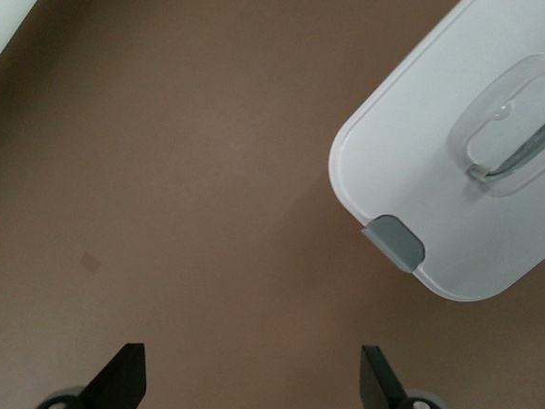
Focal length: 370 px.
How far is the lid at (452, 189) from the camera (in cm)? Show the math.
True size ≈ 26.9 cm
Endpoints: (452, 9), (452, 299)
Size in pixels = 299 − 9 = 290 px
Depth = focal length × true size / size in pixels = 370 × 26.9 / 290 = 34.3 cm
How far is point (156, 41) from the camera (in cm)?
47.3
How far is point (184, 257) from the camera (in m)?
0.532
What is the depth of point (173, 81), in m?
0.481
